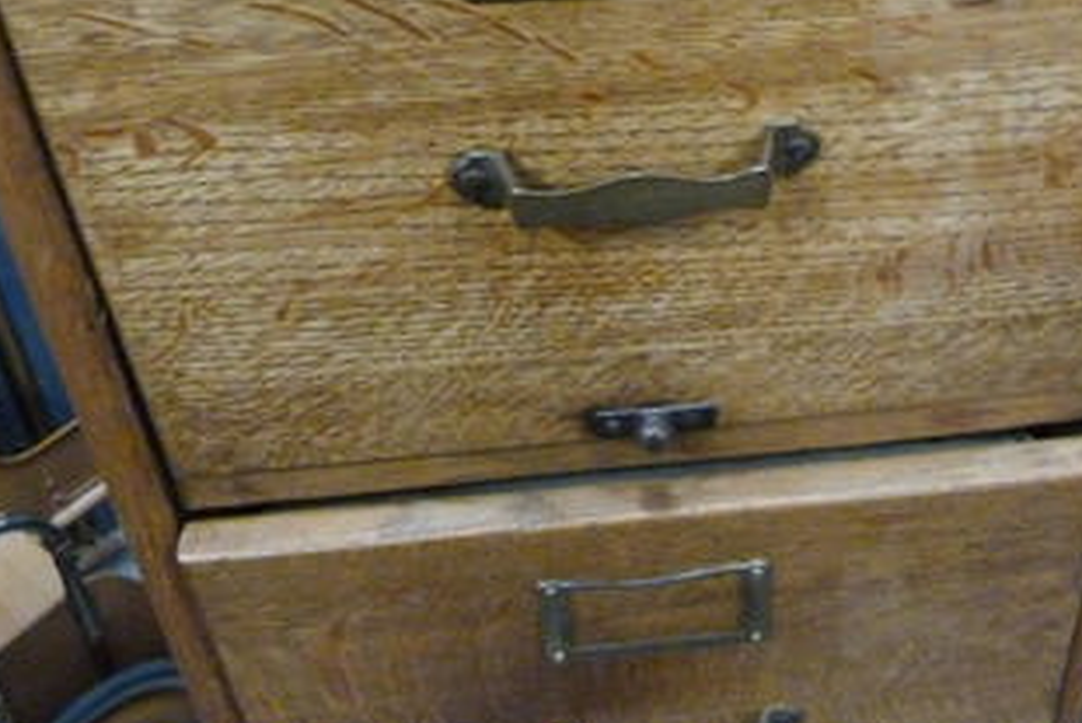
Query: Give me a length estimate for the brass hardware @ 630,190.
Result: 105 mm
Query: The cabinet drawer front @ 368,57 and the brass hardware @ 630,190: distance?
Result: 87 mm
